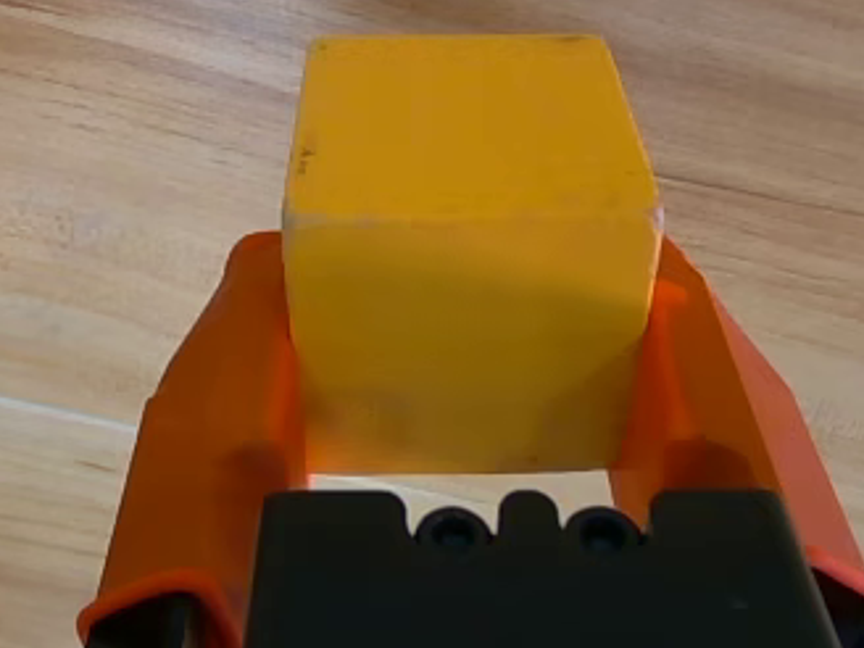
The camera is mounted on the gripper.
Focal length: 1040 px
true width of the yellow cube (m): 0.040
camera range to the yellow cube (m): 0.108
